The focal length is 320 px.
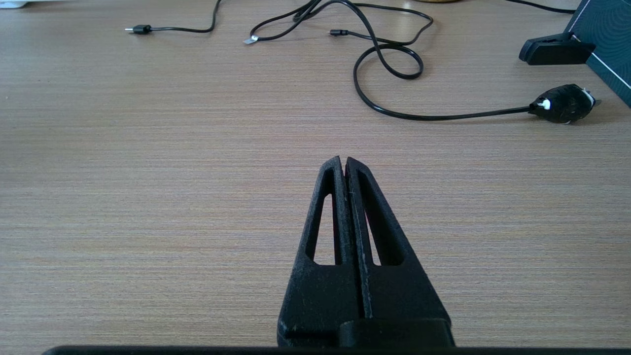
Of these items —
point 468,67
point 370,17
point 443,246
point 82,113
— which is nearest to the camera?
point 443,246

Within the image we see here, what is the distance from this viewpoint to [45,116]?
293 millimetres

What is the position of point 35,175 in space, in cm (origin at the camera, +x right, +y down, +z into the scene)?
(-21.5, -0.1, 24.4)

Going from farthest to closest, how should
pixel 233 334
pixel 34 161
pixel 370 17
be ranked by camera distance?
pixel 370 17
pixel 34 161
pixel 233 334

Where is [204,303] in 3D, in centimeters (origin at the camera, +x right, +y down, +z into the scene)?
(-6.2, 7.1, 17.8)

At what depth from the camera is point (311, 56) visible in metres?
0.348

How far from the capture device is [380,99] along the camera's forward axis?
0.296 m

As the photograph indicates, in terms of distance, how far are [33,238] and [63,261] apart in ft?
0.105

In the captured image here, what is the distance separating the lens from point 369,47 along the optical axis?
14.19 inches

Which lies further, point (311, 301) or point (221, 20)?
point (221, 20)

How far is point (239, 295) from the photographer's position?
181 millimetres

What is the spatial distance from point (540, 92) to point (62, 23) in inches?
22.53

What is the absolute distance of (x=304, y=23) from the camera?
1.315 ft

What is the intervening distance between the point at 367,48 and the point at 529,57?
6.59 inches

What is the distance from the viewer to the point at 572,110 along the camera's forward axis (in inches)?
10.02

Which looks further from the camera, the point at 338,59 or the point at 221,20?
the point at 221,20

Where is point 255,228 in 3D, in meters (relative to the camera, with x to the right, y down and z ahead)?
(-0.040, 0.034, 0.209)

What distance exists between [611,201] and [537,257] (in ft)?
0.258

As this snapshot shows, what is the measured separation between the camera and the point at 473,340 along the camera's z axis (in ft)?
0.535

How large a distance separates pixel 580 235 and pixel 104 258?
0.982 ft

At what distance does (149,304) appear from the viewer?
178 millimetres

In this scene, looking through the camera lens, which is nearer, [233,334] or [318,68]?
[233,334]

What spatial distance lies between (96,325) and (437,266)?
7.65 inches
